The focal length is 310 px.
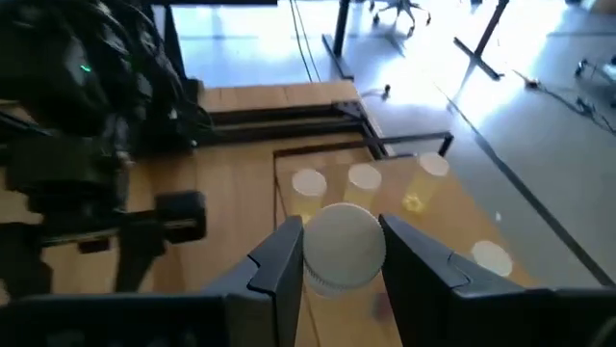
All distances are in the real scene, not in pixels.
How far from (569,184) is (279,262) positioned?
2.248 m

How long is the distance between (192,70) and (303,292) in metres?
2.197

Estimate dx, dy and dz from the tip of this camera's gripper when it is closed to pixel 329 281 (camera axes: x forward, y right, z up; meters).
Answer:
(-0.018, -0.006, -0.013)

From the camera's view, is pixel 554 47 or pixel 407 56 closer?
pixel 407 56

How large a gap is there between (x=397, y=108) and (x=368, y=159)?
169.1 centimetres

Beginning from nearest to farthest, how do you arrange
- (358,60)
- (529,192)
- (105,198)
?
(105,198) < (529,192) < (358,60)

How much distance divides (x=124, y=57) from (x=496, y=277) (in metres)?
0.294

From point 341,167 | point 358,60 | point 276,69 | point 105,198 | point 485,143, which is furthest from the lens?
point 358,60

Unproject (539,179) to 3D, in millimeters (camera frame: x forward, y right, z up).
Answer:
(1778, 1299, -29)

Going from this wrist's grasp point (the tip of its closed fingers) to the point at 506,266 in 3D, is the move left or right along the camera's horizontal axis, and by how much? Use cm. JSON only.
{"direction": "right", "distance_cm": 11.8}

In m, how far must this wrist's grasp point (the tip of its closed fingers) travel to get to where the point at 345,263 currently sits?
0.018

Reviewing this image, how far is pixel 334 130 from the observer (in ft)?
1.954

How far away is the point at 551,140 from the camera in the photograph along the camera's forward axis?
2.040 meters

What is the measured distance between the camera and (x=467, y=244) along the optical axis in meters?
0.285

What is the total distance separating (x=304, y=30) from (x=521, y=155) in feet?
6.430

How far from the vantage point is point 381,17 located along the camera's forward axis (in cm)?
310.3

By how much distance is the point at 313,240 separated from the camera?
95 millimetres

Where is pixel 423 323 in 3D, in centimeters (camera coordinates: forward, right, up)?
(7.0, 2.5, -3.3)

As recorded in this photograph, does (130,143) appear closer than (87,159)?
No

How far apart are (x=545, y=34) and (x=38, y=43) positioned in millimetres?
4163

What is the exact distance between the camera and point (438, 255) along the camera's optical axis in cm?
7.3

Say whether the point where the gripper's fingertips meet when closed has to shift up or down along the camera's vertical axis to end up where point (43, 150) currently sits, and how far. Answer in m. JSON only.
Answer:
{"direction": "up", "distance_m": 0.035}

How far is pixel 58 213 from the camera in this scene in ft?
0.743

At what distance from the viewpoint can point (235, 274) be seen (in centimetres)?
6.5

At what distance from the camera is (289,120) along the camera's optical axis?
1.957 ft

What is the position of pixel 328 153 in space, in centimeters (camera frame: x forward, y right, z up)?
(55.9, 2.7, 3.7)
